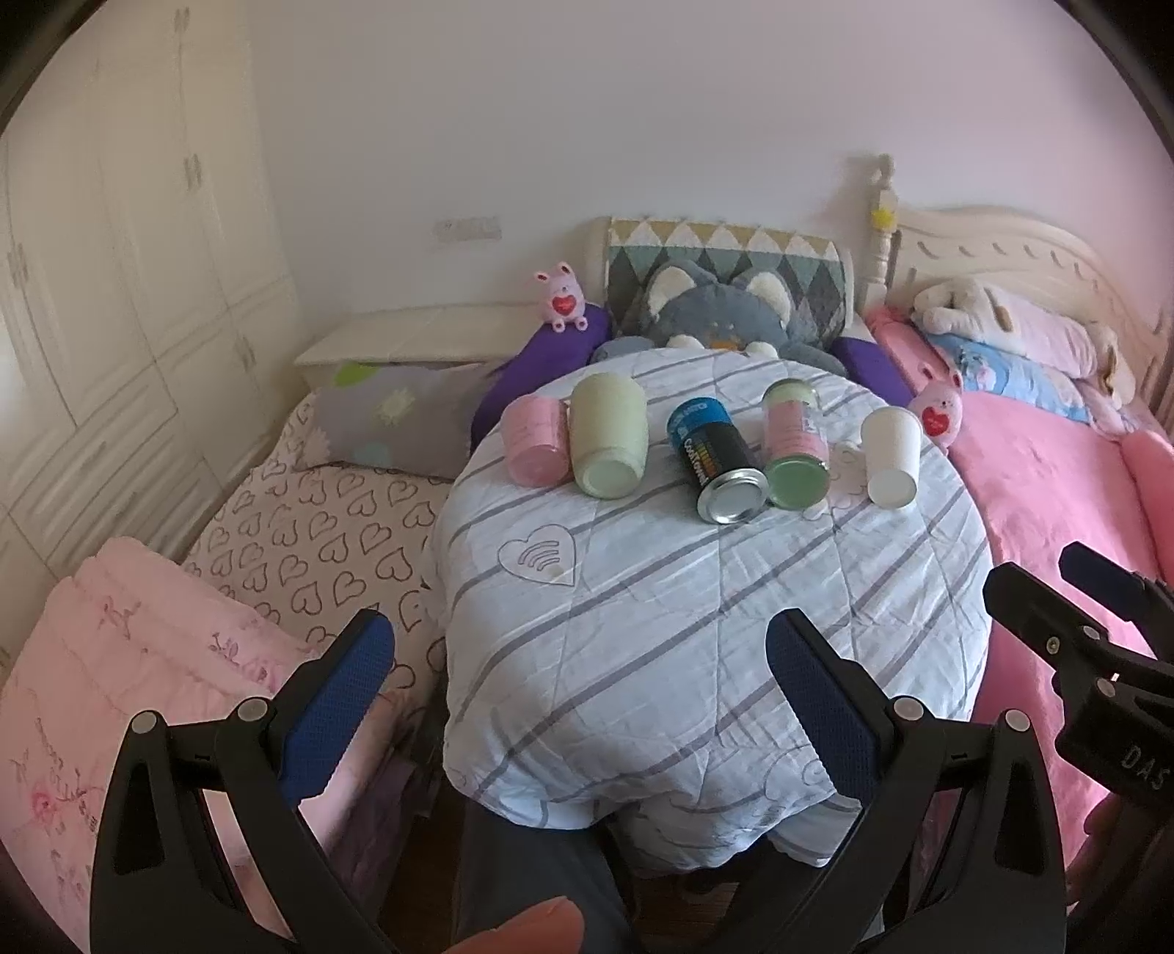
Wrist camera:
Which horizontal direction in the frame leads the white paper cup at pixel (890, 432) to the purple cushion at pixel (548, 356)?

left

Along the horizontal axis of the image, is the white paper cup at pixel (890, 432) left or right of the small pink cup at pixel (536, 439)?

right

If the gripper fingers can only open to 3cm, is the small pink cup at pixel (536, 439) narrow enough to fit between them? Yes or no?

no

With respect to the striped white cloth at pixel (609, 677), where is the purple cushion at pixel (548, 356) in depth from the camera: farther or closer?

farther

